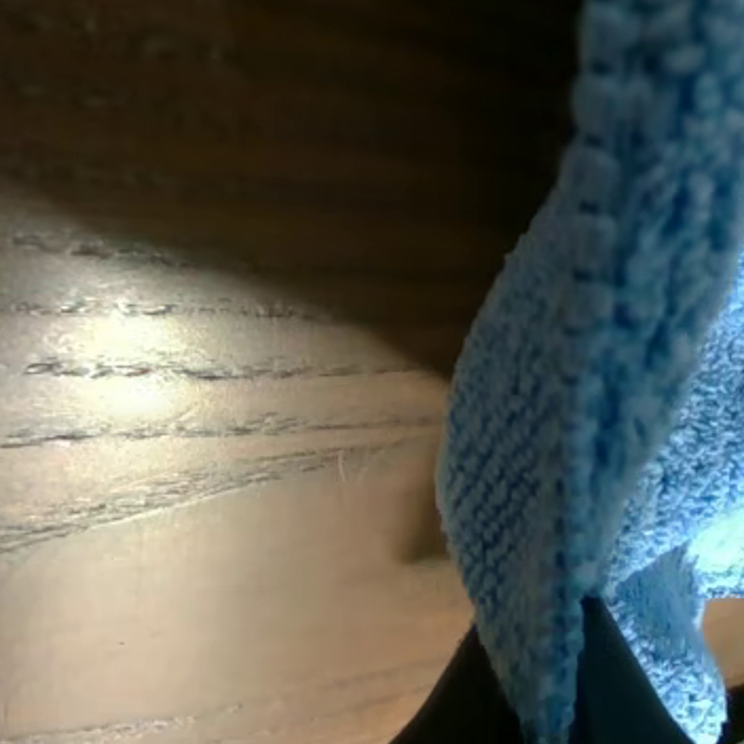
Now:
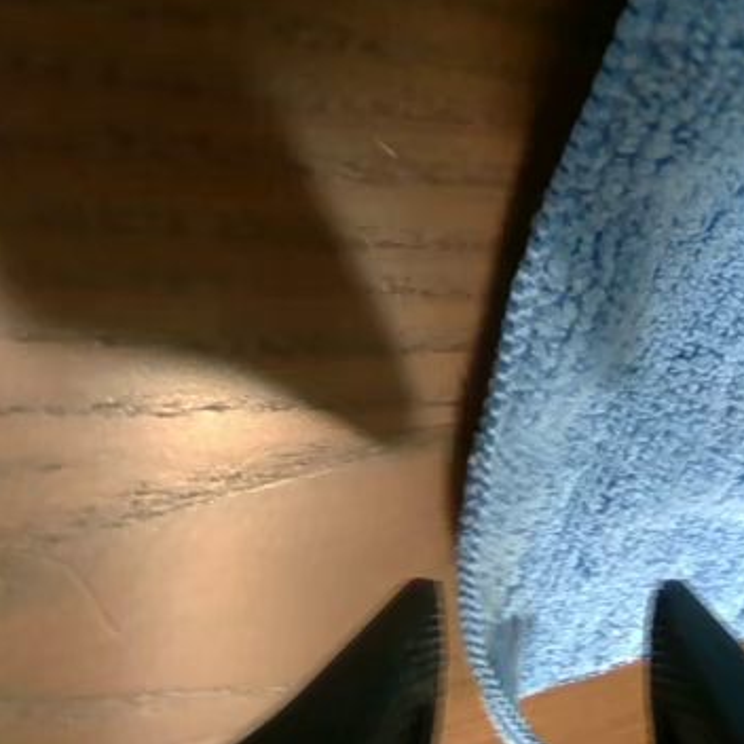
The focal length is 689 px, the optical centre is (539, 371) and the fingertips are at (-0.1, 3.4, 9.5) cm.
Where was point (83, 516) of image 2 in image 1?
out of view
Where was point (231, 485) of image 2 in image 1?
[94, 517]
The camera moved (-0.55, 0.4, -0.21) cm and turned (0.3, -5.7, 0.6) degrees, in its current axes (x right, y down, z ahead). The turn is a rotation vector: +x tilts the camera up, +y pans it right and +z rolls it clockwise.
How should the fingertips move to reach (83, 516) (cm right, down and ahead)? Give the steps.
Same point in image 1: out of view, so can't triangulate
Depth ≈ 9.1 cm
Right of the camera = (x - centre x) × depth / focal length = (83 - 539) × 9.1 / 689 = -6.0 cm
Down from the camera = (y - centre y) × depth / focal length = (516 - 371) × 9.1 / 689 = 1.9 cm
Offset = (right, down, depth) - fingertips = (-6.0, 1.9, 9.1) - (-0.1, 3.4, 9.5) = (-5.9, -1.5, -0.4) cm
If I closed now, would that point be between the fingertips? no
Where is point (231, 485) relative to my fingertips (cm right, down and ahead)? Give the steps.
Same point in image 1: (94, 517)
Lens distortion: small
Without the rotation = (94, 517) rotated by (-0.3, 5.7, -0.6) degrees = (187, 517)
Parallax in x = 187 - 231 = -44 px
Pixels from centre = 187 - 539 = -352 px
Depth = (focal length × move right - pixels from centre × move ahead) / parallax = (689 × (-0.55) - (-352) × (-0.21)) / (-44) = (-378.95 - 73.92) / (-44) = -452.87 / (-44) = 10.3 cm
Right of the camera = (x - centre x) × depth / focal length = (231 - 539) × 10.3 / 689 = -4.6 cm
Down from the camera = (y - centre y) × depth / focal length = (485 - 371) × 10.3 / 689 = 1.7 cm
Offset = (right, down, depth) - fingertips = (-4.6, 1.7, 10.3) - (-0.1, 3.4, 9.5) = (-4.5, -1.7, 0.8) cm
If I closed now, would that point be between the fingertips? maybe
